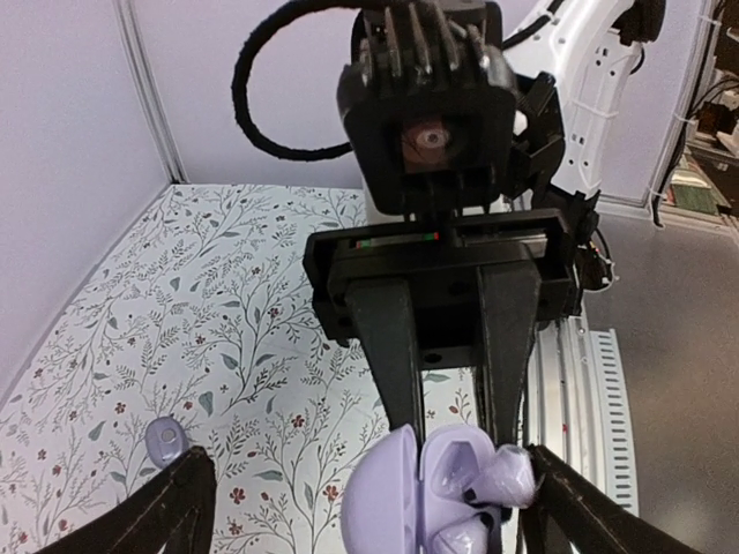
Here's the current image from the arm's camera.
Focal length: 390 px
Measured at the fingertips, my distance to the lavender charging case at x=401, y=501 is 2.0 centimeters.
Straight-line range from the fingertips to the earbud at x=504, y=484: 3.5 centimeters.
